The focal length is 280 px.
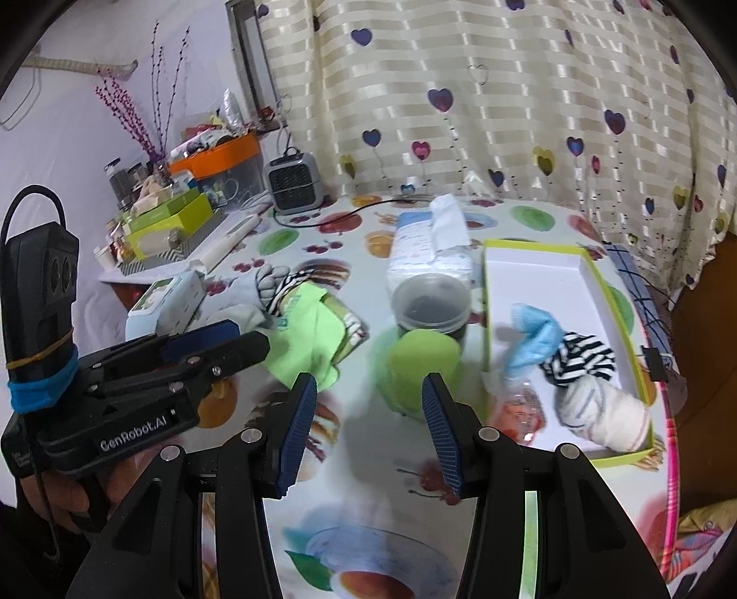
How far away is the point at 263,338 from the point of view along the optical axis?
6.22 inches

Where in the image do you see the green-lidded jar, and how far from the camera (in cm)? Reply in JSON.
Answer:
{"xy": [424, 364], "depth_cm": 18.9}

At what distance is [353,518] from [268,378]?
0.538 ft

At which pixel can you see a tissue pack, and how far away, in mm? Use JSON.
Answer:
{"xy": [433, 249], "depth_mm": 270}

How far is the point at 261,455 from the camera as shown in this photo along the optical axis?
69mm

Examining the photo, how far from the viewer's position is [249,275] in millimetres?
342

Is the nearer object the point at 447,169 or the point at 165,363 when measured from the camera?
the point at 165,363

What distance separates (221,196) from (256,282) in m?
0.580

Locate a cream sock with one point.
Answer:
(613, 414)

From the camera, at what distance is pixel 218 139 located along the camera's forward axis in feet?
2.013

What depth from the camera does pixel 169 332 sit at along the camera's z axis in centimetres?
32.1

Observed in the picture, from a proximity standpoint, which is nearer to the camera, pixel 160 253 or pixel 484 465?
pixel 484 465

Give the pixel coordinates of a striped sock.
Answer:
(291,283)

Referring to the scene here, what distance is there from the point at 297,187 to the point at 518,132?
53.0 centimetres

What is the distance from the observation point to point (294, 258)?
0.451 meters

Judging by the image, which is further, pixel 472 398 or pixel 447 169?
pixel 447 169

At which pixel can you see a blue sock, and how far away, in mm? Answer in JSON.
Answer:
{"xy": [530, 341], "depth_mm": 162}

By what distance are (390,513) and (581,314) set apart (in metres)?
0.287

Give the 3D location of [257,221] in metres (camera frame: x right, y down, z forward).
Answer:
(-0.254, -0.204, 0.605)

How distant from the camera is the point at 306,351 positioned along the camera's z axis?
0.267 m

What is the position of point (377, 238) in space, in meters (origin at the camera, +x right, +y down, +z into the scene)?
(0.018, -0.114, 0.451)

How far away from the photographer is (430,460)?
192 millimetres

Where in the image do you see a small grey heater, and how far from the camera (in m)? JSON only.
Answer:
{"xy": [295, 182], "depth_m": 0.555}
